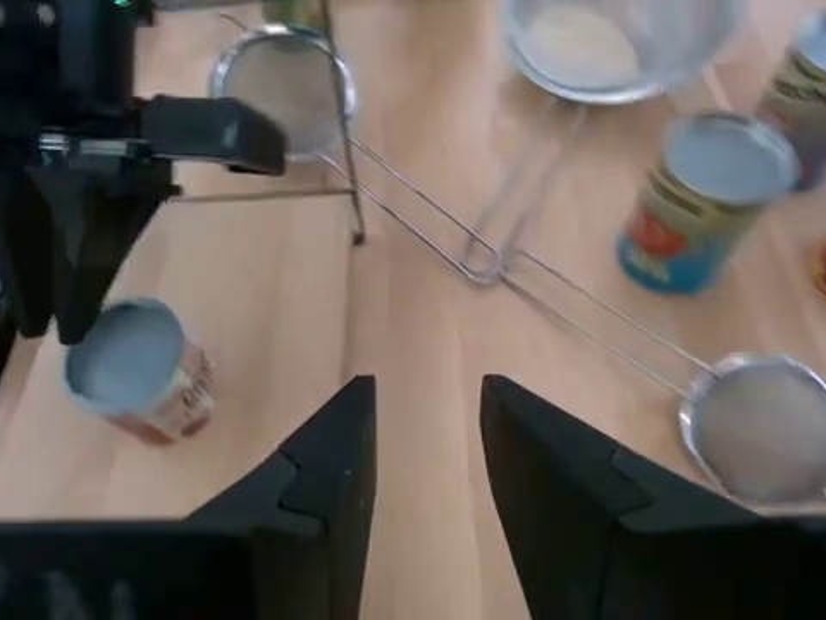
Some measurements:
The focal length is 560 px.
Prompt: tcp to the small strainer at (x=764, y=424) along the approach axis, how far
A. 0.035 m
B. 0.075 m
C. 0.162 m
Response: C

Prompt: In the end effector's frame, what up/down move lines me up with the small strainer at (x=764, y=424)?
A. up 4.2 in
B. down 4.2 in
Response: B

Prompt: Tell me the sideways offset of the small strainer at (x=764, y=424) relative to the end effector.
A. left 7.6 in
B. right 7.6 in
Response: B

